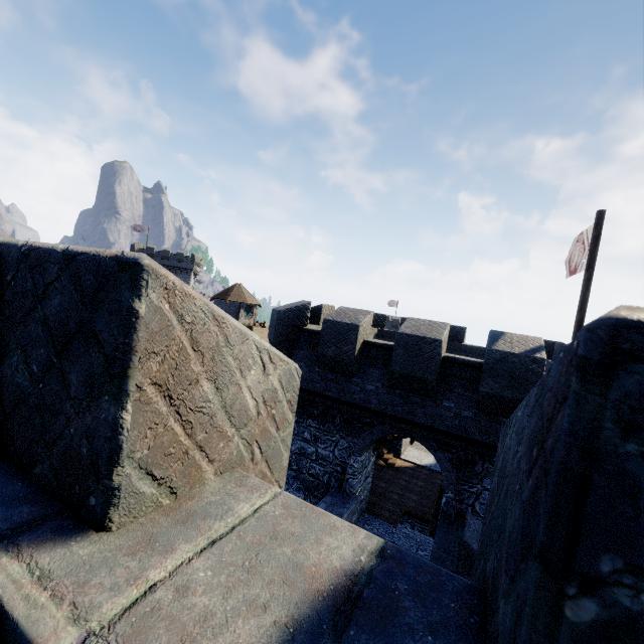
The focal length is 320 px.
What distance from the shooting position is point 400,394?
33.6ft

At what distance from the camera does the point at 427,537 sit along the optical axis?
1205 centimetres

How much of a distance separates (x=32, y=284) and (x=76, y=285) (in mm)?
351

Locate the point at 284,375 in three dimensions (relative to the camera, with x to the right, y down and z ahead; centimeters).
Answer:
(-23, 33, 197)

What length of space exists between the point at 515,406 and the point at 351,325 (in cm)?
506

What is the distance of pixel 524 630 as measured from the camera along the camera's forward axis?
1.93 feet

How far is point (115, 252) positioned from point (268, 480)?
1546mm

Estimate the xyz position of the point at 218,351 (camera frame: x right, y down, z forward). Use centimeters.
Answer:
(-46, 13, 145)

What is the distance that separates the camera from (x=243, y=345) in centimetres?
159

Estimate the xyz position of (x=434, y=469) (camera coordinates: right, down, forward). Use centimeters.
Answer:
(618, 813, 1775)

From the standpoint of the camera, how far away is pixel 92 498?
1145 millimetres

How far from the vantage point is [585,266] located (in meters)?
9.56

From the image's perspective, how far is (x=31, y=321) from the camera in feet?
4.53

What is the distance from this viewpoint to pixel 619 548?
1.65ft

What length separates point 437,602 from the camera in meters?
1.07

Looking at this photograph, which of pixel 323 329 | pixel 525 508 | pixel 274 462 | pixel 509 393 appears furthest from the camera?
pixel 323 329

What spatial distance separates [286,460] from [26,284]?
5.57 feet

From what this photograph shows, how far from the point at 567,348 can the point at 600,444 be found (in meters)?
0.20

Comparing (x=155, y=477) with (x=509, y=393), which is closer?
(x=155, y=477)

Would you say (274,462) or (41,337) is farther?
(274,462)

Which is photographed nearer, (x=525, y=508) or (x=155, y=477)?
(x=525, y=508)

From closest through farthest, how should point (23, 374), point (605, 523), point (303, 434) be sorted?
point (605, 523) < point (23, 374) < point (303, 434)

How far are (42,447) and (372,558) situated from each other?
1.39 m
